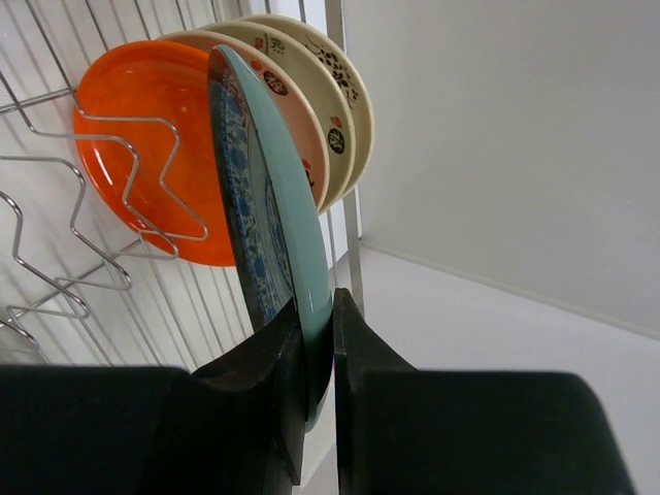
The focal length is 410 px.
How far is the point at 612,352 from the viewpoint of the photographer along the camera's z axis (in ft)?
1.70

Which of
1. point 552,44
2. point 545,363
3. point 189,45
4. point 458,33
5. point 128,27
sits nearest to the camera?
point 189,45

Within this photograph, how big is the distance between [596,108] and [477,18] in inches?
6.23

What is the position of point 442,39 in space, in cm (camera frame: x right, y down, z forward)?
(12.0, -23.7, 46.5)

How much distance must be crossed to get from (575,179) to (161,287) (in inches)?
18.22

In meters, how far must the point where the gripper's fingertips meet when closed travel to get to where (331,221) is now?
0.47

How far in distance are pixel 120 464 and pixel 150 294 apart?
35.0 centimetres

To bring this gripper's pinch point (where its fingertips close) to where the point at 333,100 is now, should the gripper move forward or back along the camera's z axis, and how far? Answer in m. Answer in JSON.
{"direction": "forward", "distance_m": 0.114}

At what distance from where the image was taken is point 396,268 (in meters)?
0.68

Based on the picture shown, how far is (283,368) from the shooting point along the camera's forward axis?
7.6cm

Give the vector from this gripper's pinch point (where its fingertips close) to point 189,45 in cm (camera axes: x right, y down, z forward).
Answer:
(-7.4, -12.5, 6.4)

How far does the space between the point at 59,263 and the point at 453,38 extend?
17.58 inches

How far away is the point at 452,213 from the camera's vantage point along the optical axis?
1.945ft

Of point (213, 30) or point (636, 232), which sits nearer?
point (213, 30)

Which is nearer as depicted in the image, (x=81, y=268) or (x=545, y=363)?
(x=81, y=268)

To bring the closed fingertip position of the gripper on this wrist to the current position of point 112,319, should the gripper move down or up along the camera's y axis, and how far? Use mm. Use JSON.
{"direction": "down", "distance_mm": 41}

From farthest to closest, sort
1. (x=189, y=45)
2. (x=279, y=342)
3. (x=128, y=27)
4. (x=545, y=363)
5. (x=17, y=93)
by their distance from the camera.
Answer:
(x=545, y=363), (x=128, y=27), (x=17, y=93), (x=189, y=45), (x=279, y=342)

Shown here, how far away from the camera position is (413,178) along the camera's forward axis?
59.7 cm

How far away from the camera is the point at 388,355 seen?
0.281 feet

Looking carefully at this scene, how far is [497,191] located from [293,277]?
48.5 cm

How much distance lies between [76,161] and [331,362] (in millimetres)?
277

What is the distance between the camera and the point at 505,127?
1.581 feet

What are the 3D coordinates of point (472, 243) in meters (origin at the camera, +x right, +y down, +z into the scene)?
(0.199, -0.001, 0.603)

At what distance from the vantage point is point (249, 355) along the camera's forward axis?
0.08 m

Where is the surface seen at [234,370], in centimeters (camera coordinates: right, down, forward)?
(-1.9, 2.3, 7.4)

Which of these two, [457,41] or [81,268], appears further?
[457,41]

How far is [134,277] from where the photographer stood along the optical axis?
0.33 m
